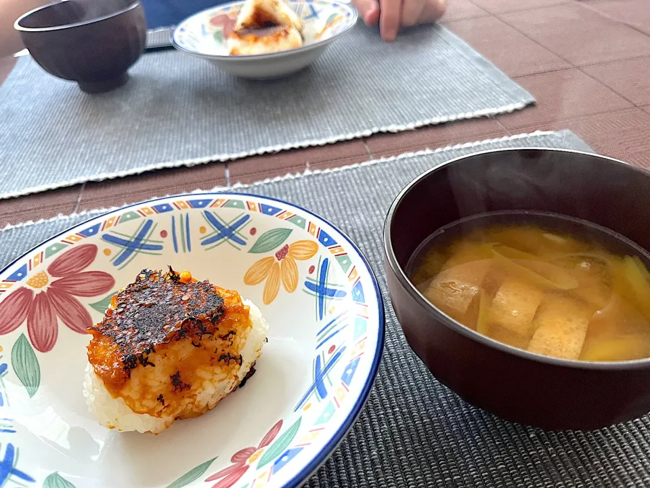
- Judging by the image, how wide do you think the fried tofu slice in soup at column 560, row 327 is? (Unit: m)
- 0.022 metres
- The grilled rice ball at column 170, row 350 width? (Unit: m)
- 0.083 metres
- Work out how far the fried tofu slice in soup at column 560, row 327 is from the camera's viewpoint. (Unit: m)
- 0.297 metres
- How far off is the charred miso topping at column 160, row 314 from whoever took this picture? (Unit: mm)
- 318 millimetres
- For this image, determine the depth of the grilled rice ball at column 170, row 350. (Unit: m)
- 0.309 metres
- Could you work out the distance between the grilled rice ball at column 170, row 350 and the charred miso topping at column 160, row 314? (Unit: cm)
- 1.8 centimetres
